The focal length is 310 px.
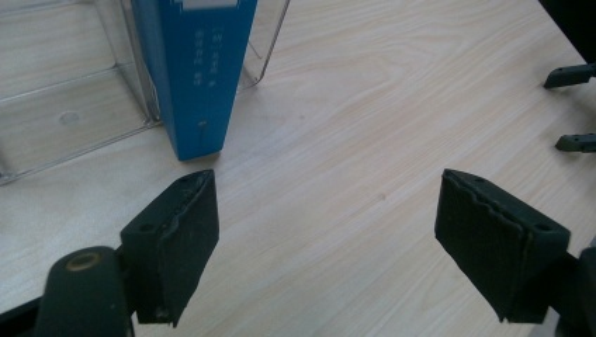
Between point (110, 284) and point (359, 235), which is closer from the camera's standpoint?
point (110, 284)

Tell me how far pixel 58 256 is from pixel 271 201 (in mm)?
118

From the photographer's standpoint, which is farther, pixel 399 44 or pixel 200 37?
pixel 399 44

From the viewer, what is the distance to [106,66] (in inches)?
7.62

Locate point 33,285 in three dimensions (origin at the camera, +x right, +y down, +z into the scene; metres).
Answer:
(-0.130, 0.057, 0.148)

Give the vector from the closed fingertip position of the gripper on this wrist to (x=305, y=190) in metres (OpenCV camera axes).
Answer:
(-0.004, 0.008, 0.099)

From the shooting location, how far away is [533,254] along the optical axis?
64 millimetres

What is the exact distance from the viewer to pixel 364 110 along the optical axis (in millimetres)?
253

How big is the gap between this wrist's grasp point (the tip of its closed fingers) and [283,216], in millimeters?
93

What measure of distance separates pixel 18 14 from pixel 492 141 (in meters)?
0.38

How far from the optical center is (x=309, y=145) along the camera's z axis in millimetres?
225

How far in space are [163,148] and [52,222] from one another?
0.07 m

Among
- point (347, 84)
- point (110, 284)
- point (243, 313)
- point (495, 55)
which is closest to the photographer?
point (110, 284)

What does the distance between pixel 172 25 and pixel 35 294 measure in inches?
5.75

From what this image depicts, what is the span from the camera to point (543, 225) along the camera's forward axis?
0.214 ft

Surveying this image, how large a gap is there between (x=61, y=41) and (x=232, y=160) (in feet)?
0.42

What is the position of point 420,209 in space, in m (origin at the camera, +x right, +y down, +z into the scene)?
(0.097, 0.032, 0.240)

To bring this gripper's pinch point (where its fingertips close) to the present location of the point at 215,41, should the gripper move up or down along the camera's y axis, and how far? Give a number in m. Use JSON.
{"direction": "up", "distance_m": 0.057}

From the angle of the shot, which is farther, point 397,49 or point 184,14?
point 397,49

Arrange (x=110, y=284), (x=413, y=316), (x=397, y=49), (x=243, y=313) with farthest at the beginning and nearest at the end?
(x=397, y=49) → (x=413, y=316) → (x=243, y=313) → (x=110, y=284)

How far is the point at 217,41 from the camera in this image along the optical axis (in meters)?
0.12

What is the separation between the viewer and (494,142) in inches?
11.58

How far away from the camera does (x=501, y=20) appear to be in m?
0.37

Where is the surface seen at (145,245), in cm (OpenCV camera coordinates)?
(-3.1, 1.6, 6.2)

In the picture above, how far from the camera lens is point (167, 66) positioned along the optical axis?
0.12 m

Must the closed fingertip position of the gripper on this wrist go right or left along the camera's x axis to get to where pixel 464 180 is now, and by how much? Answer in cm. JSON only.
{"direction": "right", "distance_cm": 3.8}

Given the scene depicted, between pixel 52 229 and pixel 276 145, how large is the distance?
136 mm
